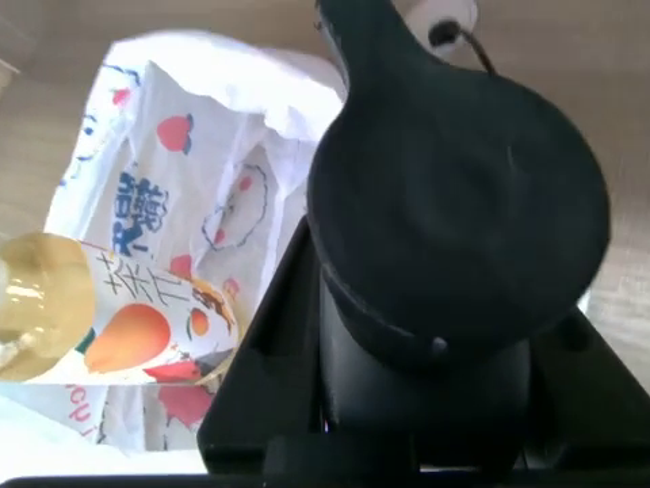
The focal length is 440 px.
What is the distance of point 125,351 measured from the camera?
0.761ft

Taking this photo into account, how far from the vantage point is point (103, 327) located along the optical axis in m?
0.216

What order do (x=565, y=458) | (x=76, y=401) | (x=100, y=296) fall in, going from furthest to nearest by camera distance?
1. (x=76, y=401)
2. (x=100, y=296)
3. (x=565, y=458)

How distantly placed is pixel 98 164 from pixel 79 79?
12.38 inches

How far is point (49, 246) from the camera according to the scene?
0.212 meters

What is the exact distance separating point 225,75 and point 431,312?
0.890 feet

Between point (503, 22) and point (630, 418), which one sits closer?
point (630, 418)

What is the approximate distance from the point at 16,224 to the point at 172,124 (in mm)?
287

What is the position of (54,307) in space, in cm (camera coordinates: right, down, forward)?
(-11.7, 2.7, 20.1)

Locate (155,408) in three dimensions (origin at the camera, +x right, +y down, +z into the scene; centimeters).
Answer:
(-12.0, 11.8, 32.6)

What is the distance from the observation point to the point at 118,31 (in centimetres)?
55.6

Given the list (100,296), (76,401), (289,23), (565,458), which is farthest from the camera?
(289,23)

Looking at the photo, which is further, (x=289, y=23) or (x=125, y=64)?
(x=289, y=23)

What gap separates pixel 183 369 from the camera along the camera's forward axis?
27.8 cm

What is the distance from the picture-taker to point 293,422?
0.071 metres

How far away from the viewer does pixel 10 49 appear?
1.974 feet

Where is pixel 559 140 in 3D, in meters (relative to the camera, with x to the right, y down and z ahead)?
(0.030, -0.013, 0.053)

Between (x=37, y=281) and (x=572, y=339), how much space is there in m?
0.208

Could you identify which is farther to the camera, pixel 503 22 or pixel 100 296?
pixel 503 22

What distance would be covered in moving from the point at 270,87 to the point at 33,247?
0.526 ft

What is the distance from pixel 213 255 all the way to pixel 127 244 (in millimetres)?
60

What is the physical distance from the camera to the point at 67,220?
31.3 cm

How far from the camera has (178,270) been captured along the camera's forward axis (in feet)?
1.148
